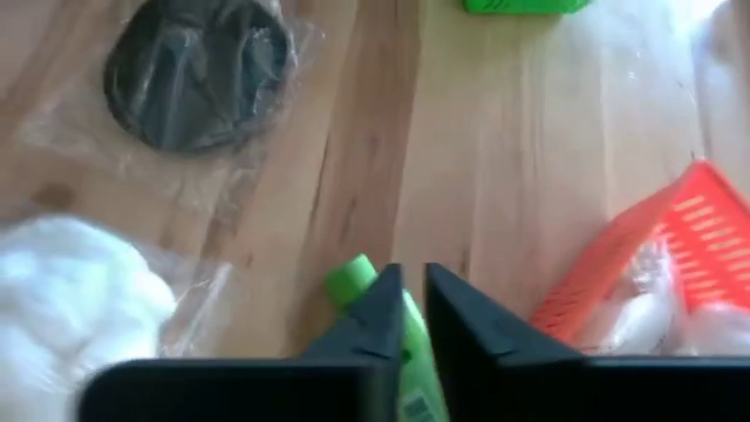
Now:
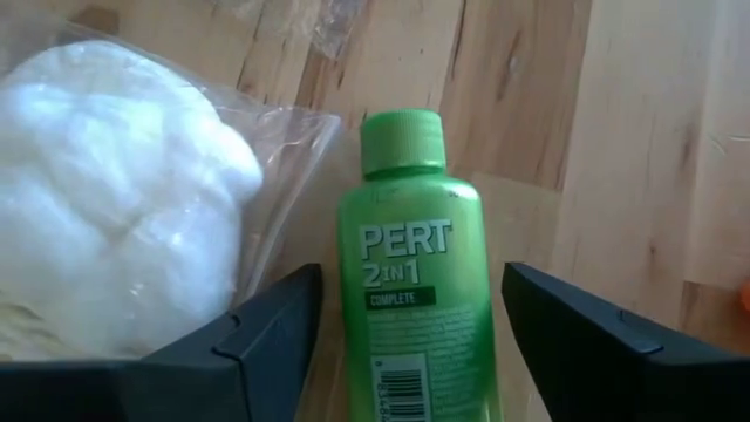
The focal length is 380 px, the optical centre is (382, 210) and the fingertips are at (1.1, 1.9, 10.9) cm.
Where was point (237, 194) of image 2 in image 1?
[157, 319]
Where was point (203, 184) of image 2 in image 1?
[134, 316]
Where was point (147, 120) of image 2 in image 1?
[95, 277]
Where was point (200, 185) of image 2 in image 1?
[132, 318]
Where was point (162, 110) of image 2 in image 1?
[106, 268]
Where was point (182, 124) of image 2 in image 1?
[120, 278]
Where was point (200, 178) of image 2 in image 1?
[132, 313]
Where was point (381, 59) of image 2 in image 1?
[262, 223]
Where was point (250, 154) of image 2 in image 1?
[168, 293]
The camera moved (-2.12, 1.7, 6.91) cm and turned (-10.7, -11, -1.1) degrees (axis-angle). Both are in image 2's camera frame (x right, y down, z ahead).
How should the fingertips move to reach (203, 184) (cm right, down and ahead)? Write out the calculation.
In image 1: (134, 316)
Lens distortion: small
Corrected for the turn = (134, 316) rotated by (10.7, 11, 1.1) degrees = (232, 232)
Shift in y = 232 - 184 = 48 px
Pixels from centre = 232 - 210 = 22 px
Depth = (focal length * move down - pixels from centre * move ahead) / shift = (380 * 1.7 - 22 * 6.91) / 48 = (646 - 152.02) / 48 = 493.98 / 48 = 10.3 cm
Right of the camera = (x - centre x) * depth / focal length = (203 - 382) * 10.3 / 380 = -4.9 cm
Down from the camera = (y - centre y) * depth / focal length = (184 - 210) * 10.3 / 380 = -0.7 cm
Offset = (right, down, depth) - fingertips = (-4.9, -0.7, 10.3) - (1.1, 1.9, 10.9) = (-6.0, -2.6, -0.6) cm
If I closed now, would that point be between the fingertips? no
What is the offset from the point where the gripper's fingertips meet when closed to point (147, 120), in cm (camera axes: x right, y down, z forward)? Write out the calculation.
In image 1: (95, 277)
Lens distortion: small
Corrected for the turn = (95, 277) rotated by (10.7, 11, 1.1) degrees = (199, 198)
Shift in y = 198 - 120 = 78 px
Pixels from centre = 198 - 210 = -12 px
Depth = (focal length * move down - pixels from centre * move ahead) / shift = (380 * 1.7 - (-12) * 6.91) / 78 = (646 - (-82.92)) / 78 = 728.92 / 78 = 9.3 cm
Right of the camera = (x - centre x) * depth / focal length = (147 - 382) * 9.3 / 380 = -5.8 cm
Down from the camera = (y - centre y) * depth / focal length = (120 - 210) * 9.3 / 380 = -2.2 cm
Offset = (right, down, depth) - fingertips = (-5.8, -2.2, 9.3) - (1.1, 1.9, 10.9) = (-6.9, -4.1, -1.6) cm
If I closed now, would that point be between the fingertips? no
